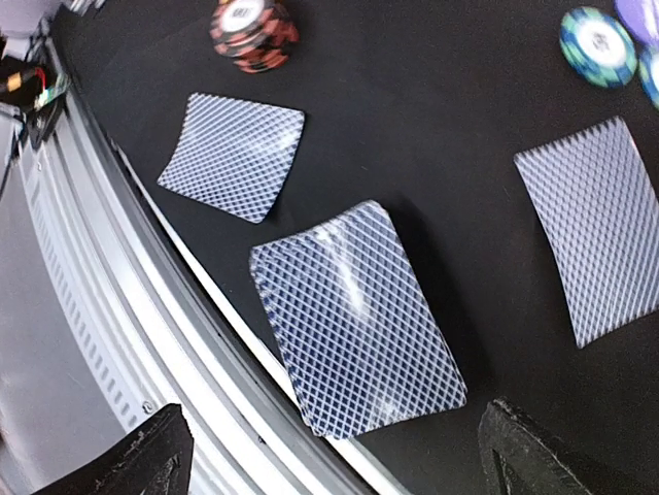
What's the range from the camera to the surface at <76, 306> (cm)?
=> 24.0 cm
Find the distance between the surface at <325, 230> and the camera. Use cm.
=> 14.5 cm
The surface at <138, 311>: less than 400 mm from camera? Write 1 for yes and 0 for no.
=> 1
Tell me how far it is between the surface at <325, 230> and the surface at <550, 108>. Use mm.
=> 119 mm
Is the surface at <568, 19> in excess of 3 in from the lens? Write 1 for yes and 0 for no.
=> 1
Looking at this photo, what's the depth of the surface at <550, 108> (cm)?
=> 13.2 cm
